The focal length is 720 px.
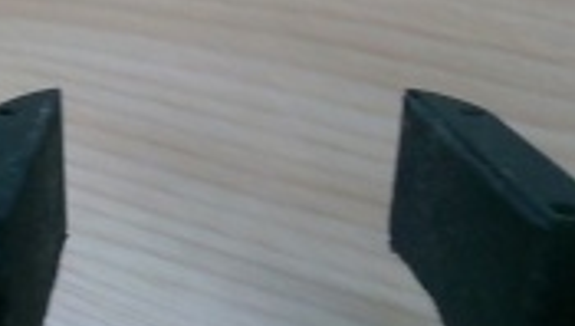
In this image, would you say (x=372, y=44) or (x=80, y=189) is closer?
(x=80, y=189)

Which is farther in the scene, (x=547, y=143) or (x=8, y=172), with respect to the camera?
(x=547, y=143)

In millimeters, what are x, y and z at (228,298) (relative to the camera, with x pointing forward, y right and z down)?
(142, -12, 26)

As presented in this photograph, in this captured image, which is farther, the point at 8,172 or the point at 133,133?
the point at 133,133

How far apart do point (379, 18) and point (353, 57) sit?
1.4 centimetres

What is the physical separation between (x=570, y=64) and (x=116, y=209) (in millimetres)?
107

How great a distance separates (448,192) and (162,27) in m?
0.111

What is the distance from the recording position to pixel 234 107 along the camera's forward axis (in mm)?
167

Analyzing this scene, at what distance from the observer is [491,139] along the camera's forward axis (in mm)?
90

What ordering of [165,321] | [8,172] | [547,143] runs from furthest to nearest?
1. [547,143]
2. [165,321]
3. [8,172]

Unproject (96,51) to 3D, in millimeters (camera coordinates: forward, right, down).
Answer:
(177, -49, -29)

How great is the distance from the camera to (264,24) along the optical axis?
18.1 cm

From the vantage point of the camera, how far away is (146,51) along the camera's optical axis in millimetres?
177

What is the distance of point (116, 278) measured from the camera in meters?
0.144

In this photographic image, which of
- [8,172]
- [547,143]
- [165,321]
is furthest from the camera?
[547,143]

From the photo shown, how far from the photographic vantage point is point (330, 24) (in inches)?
7.11

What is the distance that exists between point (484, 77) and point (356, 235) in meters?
0.051

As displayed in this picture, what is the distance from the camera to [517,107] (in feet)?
0.543

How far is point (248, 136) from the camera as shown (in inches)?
6.38

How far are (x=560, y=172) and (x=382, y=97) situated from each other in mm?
87

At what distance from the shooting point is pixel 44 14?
0.610 ft

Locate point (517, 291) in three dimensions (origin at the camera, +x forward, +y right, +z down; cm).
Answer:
(7.9, 2.3, 1.3)

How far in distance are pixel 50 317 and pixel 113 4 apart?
0.088m
